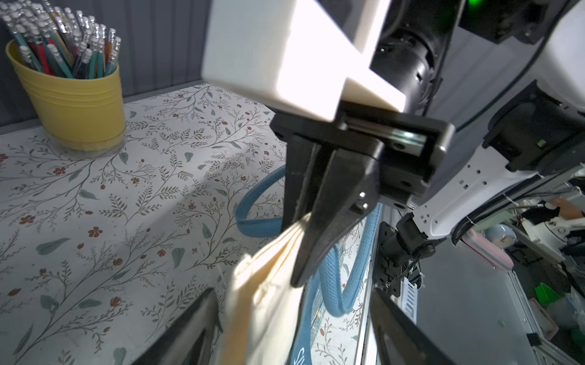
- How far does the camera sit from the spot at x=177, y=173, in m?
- around 0.439 meters
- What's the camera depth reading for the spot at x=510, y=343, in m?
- around 0.535 meters
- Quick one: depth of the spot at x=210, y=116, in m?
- around 0.597 meters
